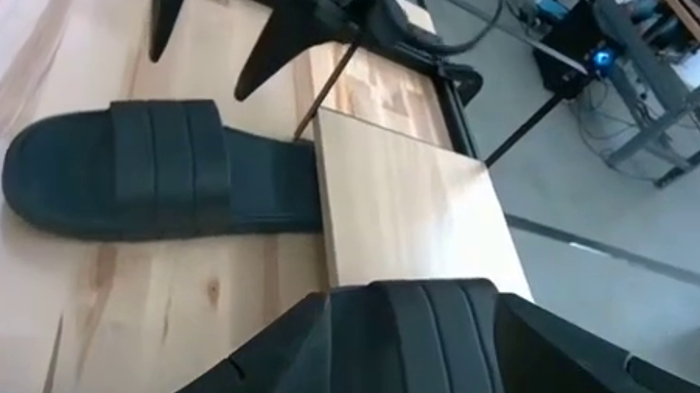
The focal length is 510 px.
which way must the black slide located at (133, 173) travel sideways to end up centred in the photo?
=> right
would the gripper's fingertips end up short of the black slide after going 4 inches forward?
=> yes
